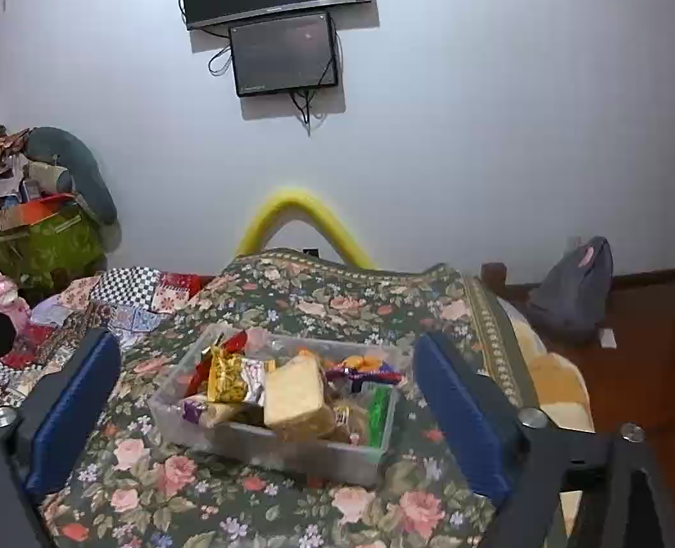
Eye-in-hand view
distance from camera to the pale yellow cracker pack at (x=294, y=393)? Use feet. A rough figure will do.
1ft
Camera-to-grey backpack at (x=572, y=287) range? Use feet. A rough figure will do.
4ft
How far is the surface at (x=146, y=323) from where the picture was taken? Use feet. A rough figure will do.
3ft
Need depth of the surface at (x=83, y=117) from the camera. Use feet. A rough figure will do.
5ft
